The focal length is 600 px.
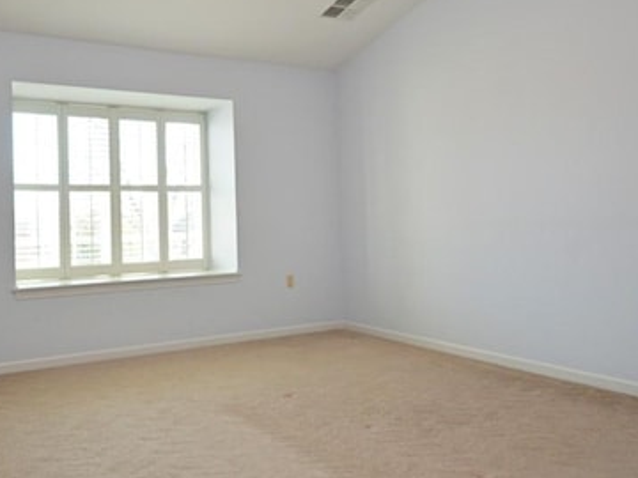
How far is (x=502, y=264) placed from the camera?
4120 mm

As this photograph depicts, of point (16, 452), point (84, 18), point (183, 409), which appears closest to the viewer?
point (16, 452)

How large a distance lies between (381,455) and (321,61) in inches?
141

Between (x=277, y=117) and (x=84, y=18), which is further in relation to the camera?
(x=277, y=117)

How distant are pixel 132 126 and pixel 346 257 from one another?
216 centimetres

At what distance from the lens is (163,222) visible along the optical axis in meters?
4.91

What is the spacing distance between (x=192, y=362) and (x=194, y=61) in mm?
2317

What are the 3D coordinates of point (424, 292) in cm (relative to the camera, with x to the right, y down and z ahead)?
(77, 40, 468)

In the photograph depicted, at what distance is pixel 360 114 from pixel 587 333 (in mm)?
2461

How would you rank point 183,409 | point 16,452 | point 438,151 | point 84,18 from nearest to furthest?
point 16,452, point 183,409, point 84,18, point 438,151

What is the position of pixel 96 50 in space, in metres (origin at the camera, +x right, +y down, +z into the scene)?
(-1.62, -1.38, 4.15)

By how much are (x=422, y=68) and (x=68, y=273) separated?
3.09 m

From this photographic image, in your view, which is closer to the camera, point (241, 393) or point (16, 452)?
point (16, 452)

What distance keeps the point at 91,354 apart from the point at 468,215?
2816 millimetres

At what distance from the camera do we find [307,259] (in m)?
5.23

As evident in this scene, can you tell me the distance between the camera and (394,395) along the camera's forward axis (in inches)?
134

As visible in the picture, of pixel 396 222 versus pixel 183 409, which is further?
pixel 396 222

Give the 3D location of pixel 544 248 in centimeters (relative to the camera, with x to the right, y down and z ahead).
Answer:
(135, 5, 387)

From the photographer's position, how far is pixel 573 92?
12.1 feet

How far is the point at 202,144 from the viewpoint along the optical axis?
515cm

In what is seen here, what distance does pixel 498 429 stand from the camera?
113 inches

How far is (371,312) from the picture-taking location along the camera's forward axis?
203 inches

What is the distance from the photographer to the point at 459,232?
4387 mm
